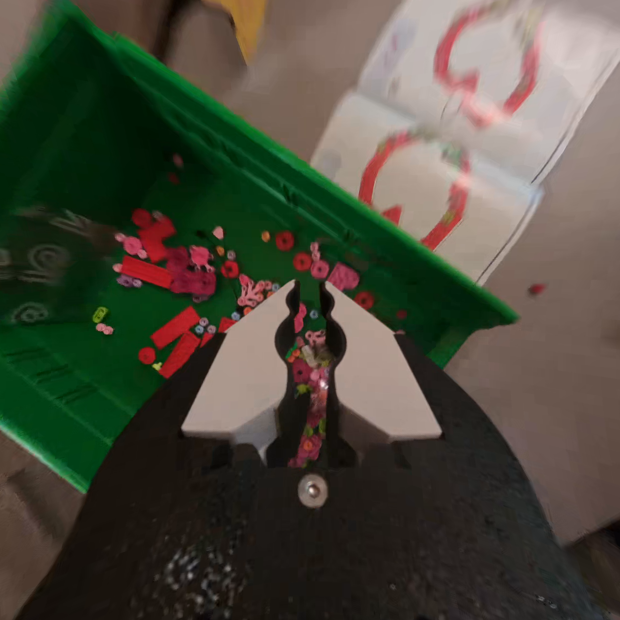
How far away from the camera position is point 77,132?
0.545ft

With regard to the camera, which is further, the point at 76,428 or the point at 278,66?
the point at 278,66

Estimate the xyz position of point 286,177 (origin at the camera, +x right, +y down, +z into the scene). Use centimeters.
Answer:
(-1.3, -7.3, 14.4)

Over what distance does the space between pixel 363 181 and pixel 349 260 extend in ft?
0.22

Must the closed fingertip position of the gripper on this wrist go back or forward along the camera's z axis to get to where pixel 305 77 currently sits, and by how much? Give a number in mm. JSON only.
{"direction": "forward", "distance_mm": 71}

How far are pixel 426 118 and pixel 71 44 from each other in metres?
0.24

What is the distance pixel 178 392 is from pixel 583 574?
36.4cm

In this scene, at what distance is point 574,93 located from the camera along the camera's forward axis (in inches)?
8.06

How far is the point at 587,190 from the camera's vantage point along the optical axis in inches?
8.22

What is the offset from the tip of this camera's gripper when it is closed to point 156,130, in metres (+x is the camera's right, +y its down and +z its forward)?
(-0.121, -0.126, 0.053)

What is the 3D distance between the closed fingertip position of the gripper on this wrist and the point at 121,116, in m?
0.18

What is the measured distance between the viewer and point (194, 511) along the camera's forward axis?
0.153 feet

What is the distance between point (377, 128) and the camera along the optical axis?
204mm

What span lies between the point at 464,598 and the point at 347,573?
1.7 centimetres

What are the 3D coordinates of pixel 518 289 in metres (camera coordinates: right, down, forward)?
(0.173, -0.017, 0.216)

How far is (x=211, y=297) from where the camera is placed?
0.23 m

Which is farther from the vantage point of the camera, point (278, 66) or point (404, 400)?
point (278, 66)

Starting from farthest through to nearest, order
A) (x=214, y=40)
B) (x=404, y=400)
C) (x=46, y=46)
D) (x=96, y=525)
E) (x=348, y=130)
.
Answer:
(x=214, y=40) > (x=348, y=130) > (x=46, y=46) > (x=404, y=400) > (x=96, y=525)

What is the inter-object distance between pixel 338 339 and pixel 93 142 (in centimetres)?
21.3

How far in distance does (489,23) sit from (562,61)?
65mm

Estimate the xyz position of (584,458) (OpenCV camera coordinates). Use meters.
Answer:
(0.231, 0.125, 0.219)

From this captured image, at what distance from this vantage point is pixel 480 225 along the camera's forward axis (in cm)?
19.9

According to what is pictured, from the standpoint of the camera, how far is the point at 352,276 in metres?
0.22

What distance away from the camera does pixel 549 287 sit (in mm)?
214

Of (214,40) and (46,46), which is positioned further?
(214,40)

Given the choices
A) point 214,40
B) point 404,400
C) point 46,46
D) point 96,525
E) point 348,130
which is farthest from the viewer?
point 214,40

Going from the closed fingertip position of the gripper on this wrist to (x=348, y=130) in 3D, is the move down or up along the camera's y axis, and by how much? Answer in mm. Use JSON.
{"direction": "up", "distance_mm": 126}
